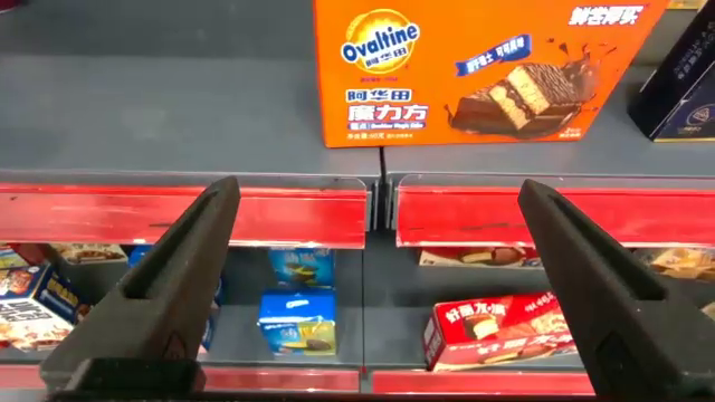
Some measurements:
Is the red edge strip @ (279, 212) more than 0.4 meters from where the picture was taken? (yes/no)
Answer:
No.
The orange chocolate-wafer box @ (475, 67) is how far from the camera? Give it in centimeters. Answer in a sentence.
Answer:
The orange chocolate-wafer box @ (475, 67) has a depth from the camera of 20.0 centimeters.
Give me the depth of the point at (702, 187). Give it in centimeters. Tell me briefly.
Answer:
The depth of the point at (702, 187) is 22.2 centimeters.
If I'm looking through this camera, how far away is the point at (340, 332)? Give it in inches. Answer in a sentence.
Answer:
The distance between the lens and the point at (340, 332) is 22.6 inches.
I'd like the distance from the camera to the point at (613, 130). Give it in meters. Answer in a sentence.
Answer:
The z-distance from the camera to the point at (613, 130) is 0.252 meters.
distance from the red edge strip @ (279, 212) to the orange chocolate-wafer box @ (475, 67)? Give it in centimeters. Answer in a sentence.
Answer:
The segment joining the red edge strip @ (279, 212) and the orange chocolate-wafer box @ (475, 67) has a length of 14.1 centimeters.
